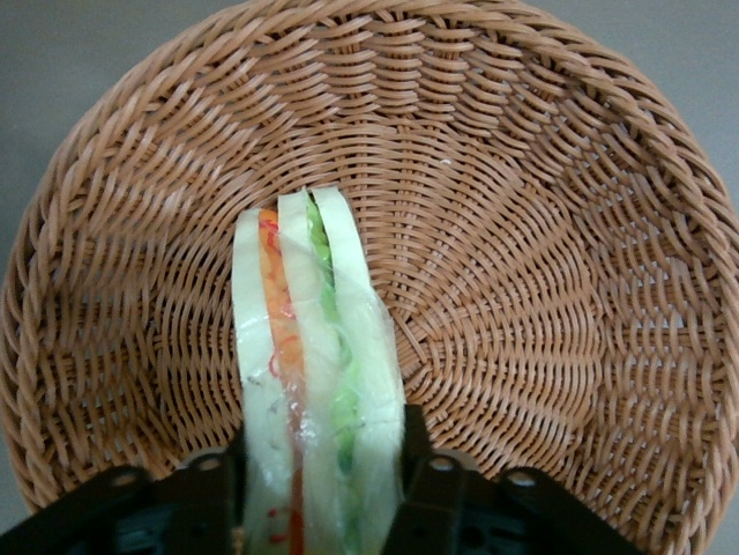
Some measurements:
distance from the point at x=267, y=78 to the sandwich at x=312, y=370 is roughly 11.9 cm
distance from the point at x=122, y=190 to the point at x=281, y=152 is roughly 6.8 cm
distance from the point at x=234, y=289 to the point at x=686, y=391 is roughly 18.8 cm
distance from the point at x=202, y=340 to the point at x=562, y=367 is roughly 17.2 cm
